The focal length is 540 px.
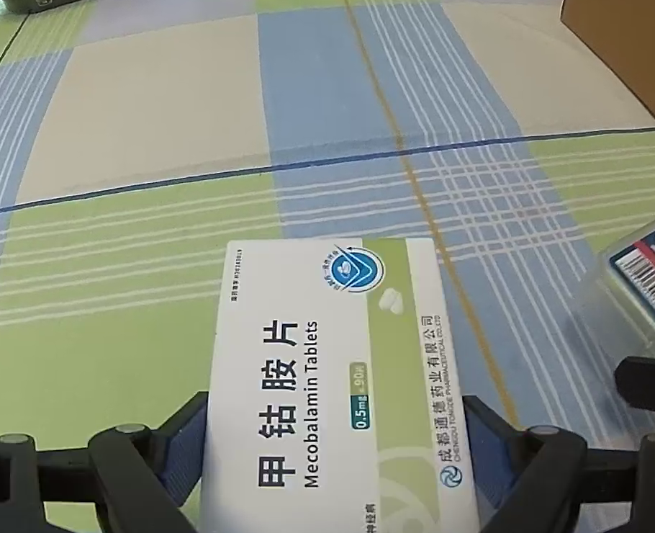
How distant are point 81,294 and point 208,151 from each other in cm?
10.5

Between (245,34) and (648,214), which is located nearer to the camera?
(648,214)

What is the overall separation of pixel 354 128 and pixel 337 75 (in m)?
0.054

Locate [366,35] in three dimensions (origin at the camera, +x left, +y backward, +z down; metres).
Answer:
(-0.027, -0.357, -0.164)

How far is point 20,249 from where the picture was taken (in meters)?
0.242

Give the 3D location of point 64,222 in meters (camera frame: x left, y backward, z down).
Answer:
(0.136, -0.253, -0.023)

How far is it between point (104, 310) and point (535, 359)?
18.5cm

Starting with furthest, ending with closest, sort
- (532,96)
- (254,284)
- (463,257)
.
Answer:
(532,96) > (463,257) > (254,284)

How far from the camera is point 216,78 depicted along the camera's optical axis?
326 mm

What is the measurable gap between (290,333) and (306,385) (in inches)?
0.69

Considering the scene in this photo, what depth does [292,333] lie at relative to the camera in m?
0.151

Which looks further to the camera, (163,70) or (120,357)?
(163,70)

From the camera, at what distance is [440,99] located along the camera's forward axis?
0.313 metres

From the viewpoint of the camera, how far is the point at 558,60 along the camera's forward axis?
0.348 m

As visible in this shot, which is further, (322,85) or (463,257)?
(322,85)

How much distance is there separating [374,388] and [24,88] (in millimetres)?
341

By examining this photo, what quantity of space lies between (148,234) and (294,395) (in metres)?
0.143

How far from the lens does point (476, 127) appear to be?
0.974 ft

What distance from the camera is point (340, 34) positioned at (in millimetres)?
359

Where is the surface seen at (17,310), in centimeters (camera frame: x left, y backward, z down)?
(14.5, -22.0, 2.0)

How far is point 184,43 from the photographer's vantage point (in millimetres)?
355

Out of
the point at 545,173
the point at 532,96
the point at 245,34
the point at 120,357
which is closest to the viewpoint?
the point at 120,357

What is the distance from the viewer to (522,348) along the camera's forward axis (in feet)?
0.686
